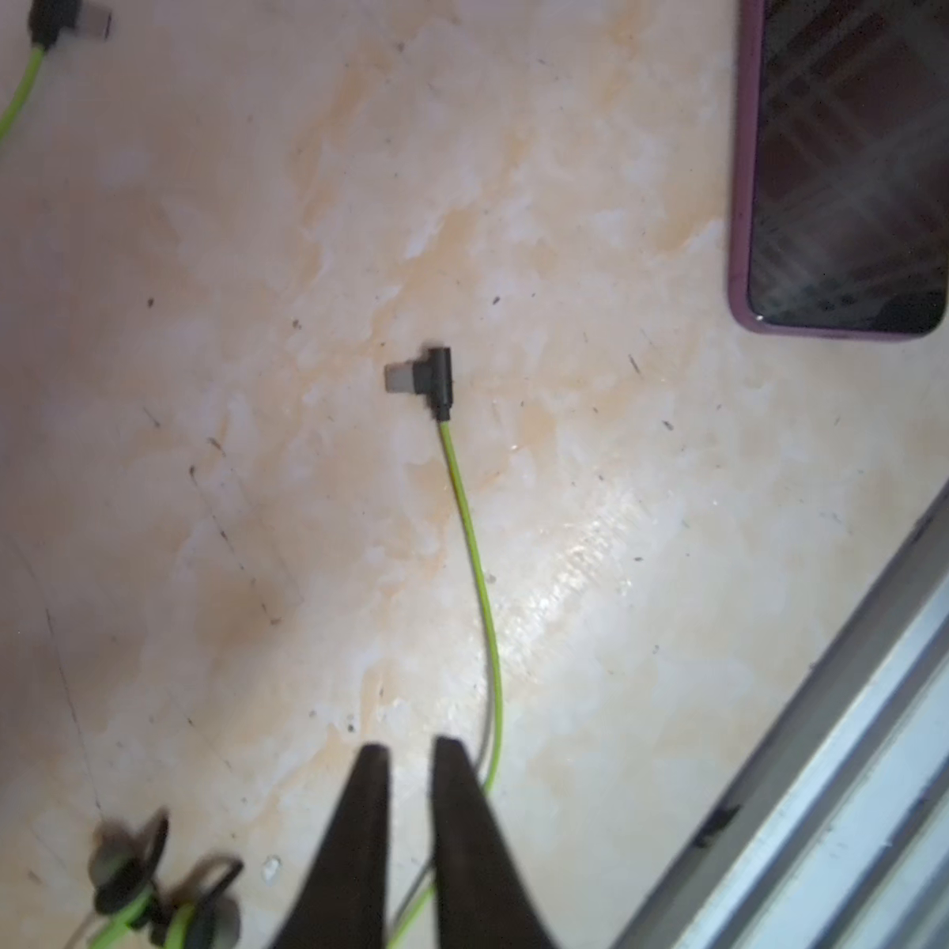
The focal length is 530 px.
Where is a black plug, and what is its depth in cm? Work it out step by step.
Location: (422, 377)
Edges: (385, 388), (451, 383)
Apparent size = √((451 − 385)² + (388 − 383)²) = 66 px
Physical size ≈ 2.1 cm
Depth = focal length × physical size ÷ apparent size = 530 × 2.1 ÷ 66 = 16.9 cm
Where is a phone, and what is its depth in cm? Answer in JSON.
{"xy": [849, 70], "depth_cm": 17.2}
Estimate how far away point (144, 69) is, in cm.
16.4
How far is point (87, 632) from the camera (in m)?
0.165
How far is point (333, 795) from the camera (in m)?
0.171
